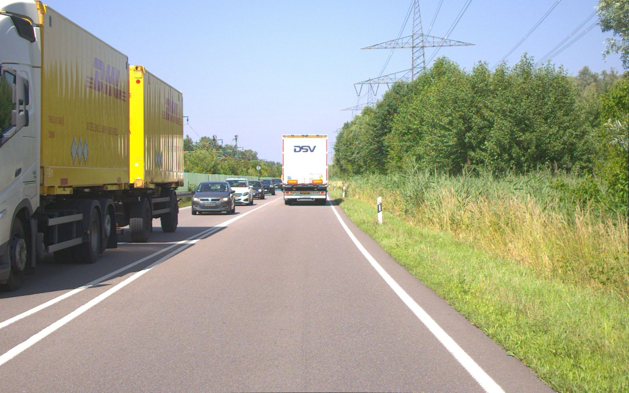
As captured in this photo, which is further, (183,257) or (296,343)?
(183,257)

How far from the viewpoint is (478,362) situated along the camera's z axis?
367 inches

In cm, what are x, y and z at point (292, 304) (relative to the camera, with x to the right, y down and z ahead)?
(-25, 135, 1357)

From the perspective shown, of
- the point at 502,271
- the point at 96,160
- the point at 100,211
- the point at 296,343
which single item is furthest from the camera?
the point at 100,211

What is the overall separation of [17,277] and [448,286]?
590 cm

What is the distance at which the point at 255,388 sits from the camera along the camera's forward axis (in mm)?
8232

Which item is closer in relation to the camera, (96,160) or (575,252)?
(575,252)

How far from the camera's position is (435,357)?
959cm

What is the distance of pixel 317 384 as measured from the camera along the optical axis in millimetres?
8352

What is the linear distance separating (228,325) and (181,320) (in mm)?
591

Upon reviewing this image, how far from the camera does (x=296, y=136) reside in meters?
62.3

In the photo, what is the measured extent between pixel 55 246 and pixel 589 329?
8.84 metres

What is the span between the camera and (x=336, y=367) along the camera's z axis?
9.06 m

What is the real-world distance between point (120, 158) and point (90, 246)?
1828mm

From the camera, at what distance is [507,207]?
2239 centimetres

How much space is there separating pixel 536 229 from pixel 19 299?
29.3ft

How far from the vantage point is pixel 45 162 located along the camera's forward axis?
1563cm

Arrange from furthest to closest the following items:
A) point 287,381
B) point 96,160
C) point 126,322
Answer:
point 96,160 → point 126,322 → point 287,381

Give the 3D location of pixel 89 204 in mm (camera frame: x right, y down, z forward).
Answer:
(-4057, 211, 20405)

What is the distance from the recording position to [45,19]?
16.3 metres

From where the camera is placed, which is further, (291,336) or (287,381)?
(291,336)

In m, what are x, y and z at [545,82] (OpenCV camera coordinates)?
(9.59, -4.50, 46.11)

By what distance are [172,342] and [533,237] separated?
38.0ft
